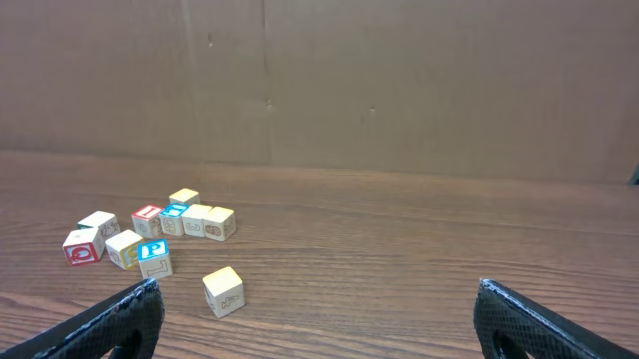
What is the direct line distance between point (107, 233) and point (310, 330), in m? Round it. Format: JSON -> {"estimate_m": 0.29}
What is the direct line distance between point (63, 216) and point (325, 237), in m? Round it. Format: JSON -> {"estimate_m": 0.39}
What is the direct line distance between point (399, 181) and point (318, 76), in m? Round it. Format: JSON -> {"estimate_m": 0.24}
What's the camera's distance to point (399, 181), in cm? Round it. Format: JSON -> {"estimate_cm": 59}
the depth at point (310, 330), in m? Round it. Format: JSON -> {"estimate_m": 0.30}
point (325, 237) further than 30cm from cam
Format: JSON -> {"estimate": true}
